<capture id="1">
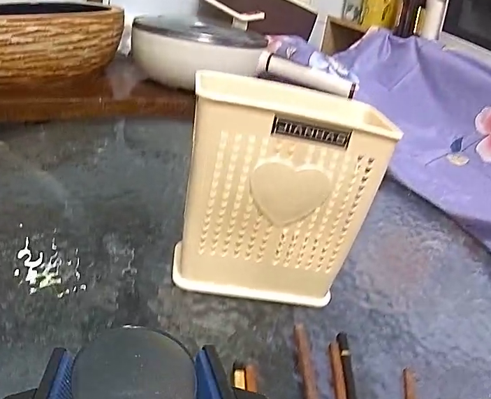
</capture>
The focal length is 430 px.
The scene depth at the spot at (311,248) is 12.7 inches.
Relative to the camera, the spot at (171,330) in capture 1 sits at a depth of 11.4 inches.
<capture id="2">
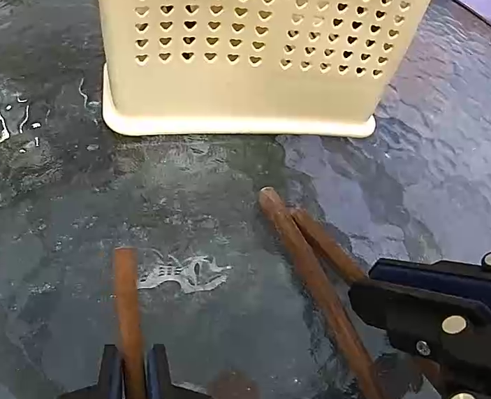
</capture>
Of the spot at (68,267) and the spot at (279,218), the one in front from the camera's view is the spot at (68,267).
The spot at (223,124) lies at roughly 7.4 inches from the camera.
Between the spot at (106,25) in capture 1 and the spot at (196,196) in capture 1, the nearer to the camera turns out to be the spot at (196,196) in capture 1.
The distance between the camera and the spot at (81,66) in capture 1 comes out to 28.7 inches.
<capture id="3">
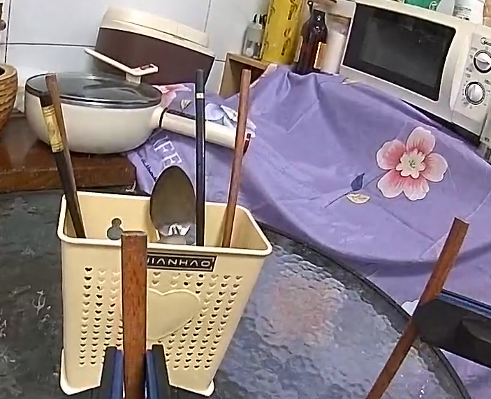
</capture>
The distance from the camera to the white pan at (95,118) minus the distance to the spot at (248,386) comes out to 14.0 inches.
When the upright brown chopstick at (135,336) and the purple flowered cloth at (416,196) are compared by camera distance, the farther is the purple flowered cloth.
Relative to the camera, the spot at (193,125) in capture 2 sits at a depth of 7.3 inches.
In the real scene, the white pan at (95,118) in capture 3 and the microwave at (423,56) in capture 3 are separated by 30.2 inches, point to point.
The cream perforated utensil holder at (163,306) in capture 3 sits 11.2 inches from the camera.
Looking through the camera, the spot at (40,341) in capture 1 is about 9.8 inches away.
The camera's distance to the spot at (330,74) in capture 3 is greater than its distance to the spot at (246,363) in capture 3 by 30.1 inches.
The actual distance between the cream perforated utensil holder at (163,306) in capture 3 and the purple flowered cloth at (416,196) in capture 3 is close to 27.3 inches.
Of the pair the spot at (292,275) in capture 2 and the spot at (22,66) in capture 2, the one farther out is the spot at (22,66) in capture 2.
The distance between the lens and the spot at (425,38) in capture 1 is 41.2 inches.
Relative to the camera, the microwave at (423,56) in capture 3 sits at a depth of 37.0 inches.
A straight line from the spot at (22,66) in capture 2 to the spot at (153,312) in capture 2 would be 6.3 inches long.
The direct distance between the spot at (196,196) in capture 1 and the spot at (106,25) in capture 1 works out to 23.0 inches.
